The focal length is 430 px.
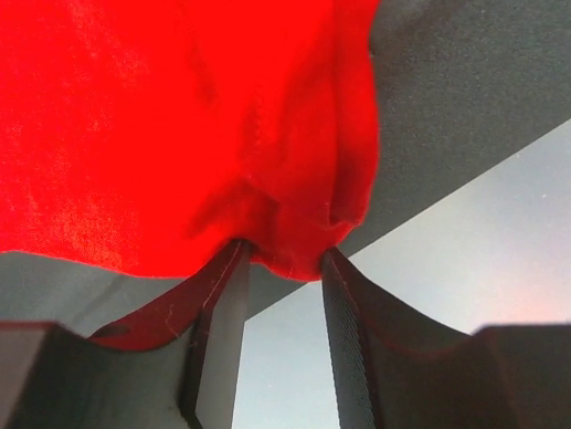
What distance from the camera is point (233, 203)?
13.3cm

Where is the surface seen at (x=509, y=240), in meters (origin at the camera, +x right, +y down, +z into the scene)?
(0.084, 0.010, 0.162)

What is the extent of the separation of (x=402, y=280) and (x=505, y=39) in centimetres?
10.1

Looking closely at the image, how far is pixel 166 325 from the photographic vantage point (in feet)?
0.256

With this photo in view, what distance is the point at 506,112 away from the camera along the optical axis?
12.0 cm

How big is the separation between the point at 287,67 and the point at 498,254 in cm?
11.8

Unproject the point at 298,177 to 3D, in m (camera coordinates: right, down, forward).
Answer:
(0.004, -0.010, 0.117)

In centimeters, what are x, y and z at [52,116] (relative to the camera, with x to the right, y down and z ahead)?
(-6.1, -2.6, 11.2)

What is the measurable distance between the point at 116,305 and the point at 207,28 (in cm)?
12.4

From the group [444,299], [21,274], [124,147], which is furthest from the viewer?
[444,299]

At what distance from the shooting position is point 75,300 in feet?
0.568

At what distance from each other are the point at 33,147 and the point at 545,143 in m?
0.148

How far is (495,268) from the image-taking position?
6.88 inches

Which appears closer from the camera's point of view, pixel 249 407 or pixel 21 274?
pixel 21 274

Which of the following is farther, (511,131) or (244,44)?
(511,131)

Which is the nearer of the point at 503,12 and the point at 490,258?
the point at 503,12

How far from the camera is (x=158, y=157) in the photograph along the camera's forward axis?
120 mm

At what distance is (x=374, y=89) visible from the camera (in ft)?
0.361

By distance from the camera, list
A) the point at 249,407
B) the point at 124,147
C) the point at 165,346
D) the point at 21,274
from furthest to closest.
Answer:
the point at 249,407, the point at 21,274, the point at 124,147, the point at 165,346

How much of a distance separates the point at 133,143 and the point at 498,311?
0.174 meters

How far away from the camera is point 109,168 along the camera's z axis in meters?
0.123

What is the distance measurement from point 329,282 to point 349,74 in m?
0.054

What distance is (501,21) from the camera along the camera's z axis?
0.331ft
